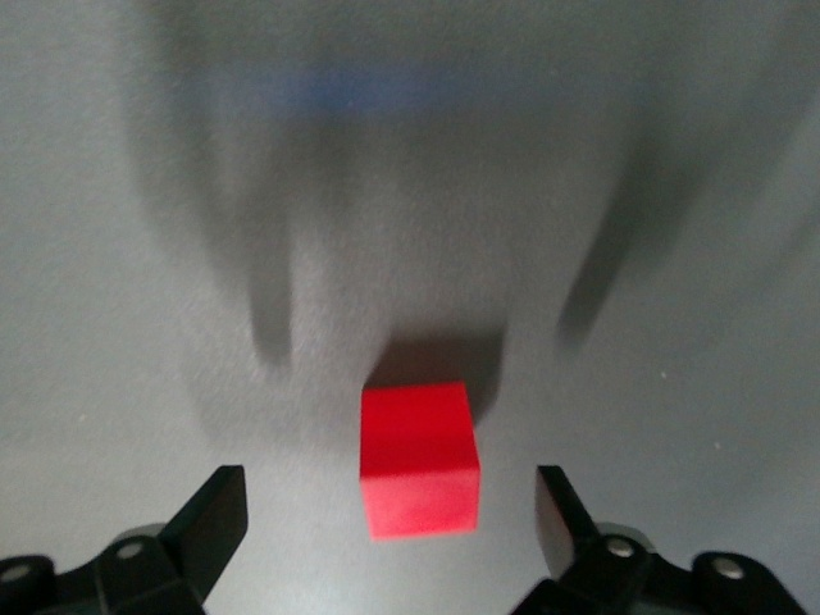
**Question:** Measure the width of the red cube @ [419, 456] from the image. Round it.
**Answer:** 4cm.

